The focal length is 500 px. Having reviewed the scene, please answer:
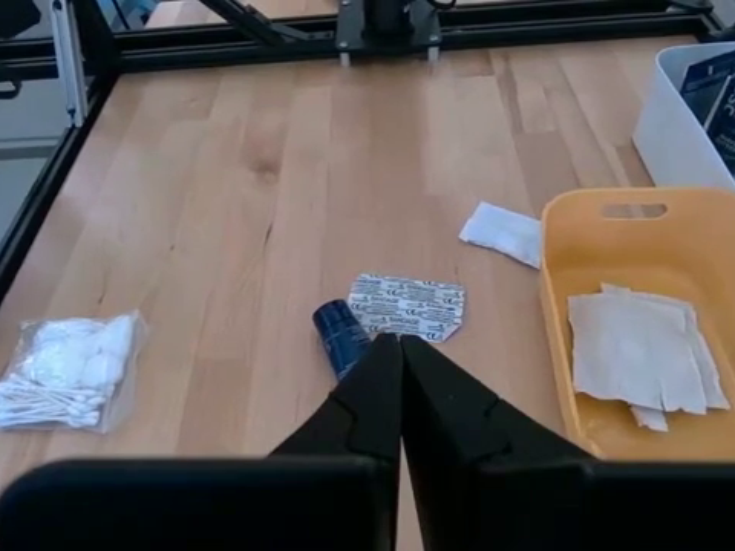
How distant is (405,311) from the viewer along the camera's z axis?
389 millimetres

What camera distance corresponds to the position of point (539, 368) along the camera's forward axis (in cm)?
35.8

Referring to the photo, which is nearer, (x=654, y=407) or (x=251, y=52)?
(x=654, y=407)

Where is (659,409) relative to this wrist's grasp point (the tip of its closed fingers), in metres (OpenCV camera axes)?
(0.179, 0.068, 0.212)

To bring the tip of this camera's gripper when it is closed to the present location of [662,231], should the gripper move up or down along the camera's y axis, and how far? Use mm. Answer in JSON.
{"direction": "up", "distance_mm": 50}

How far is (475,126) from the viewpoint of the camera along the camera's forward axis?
0.521m

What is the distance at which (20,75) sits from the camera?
62.8 cm

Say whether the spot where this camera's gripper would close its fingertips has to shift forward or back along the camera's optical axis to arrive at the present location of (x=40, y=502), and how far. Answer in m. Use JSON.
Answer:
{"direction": "back", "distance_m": 0.076}

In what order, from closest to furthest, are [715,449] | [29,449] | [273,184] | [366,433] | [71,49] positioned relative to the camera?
[366,433]
[715,449]
[29,449]
[273,184]
[71,49]

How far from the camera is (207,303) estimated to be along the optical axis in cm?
40.9

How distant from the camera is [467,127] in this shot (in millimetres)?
520

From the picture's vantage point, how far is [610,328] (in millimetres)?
358

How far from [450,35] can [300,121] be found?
218 millimetres

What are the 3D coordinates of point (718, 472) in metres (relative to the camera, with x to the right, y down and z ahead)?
(0.025, 0.014, 0.035)

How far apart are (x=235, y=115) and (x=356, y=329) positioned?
0.330 metres

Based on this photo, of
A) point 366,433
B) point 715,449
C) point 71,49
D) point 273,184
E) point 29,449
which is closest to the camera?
point 366,433

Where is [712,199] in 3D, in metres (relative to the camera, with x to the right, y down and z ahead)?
(0.236, -0.052, 0.343)

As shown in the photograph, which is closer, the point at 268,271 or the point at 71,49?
the point at 268,271

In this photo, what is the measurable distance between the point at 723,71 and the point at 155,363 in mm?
501

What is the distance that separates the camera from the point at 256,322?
1.297ft

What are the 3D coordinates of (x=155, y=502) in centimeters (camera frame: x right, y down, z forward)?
(-1.5, 1.6, 3.4)

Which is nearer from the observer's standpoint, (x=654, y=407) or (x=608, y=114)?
(x=654, y=407)

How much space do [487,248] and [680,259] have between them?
0.469 feet

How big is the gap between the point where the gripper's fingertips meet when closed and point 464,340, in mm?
275

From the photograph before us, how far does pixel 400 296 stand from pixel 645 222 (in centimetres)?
18.7

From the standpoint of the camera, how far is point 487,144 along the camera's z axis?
1.651ft
